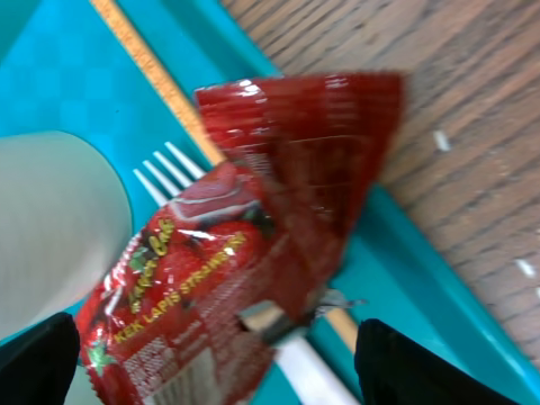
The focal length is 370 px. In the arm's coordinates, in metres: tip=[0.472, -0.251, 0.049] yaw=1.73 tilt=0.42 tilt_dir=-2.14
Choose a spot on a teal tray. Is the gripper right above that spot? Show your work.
Teal tray: at (33, 72)
Where the gripper would land: (221, 322)
Offset right in the image: about -0.095 m
Offset up in the image: about 0.076 m
Image right, in the arm's axes = (cos(yaw), sin(yaw)) = (cos(1.73), sin(1.73)) = (-0.159, 0.987)
Image up, in the arm's axes = (-sin(yaw), cos(yaw)) = (-0.987, -0.159)
Move = offset right * image right + offset up * image up = -0.095 * (-0.159, 0.987) + 0.076 * (-0.987, -0.159) = (-0.060, -0.106) m
Target = tip + move = (0.472, -0.251) + (-0.060, -0.106) = (0.412, -0.357) m
Length of the move = sqrt((-0.060)^2 + (-0.106)^2) = 0.122 m
Lined up (within 0.02 m)? 0.122 >= 0.02, so no
